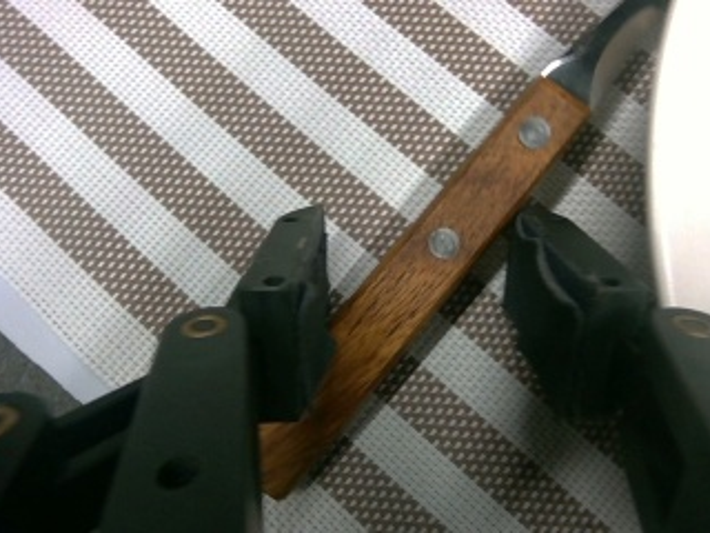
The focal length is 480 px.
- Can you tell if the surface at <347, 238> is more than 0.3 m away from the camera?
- no
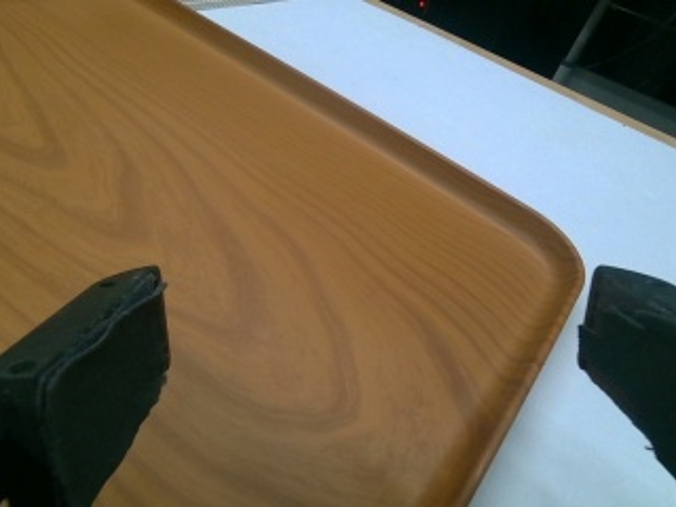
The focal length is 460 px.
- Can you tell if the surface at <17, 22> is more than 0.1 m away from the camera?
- yes
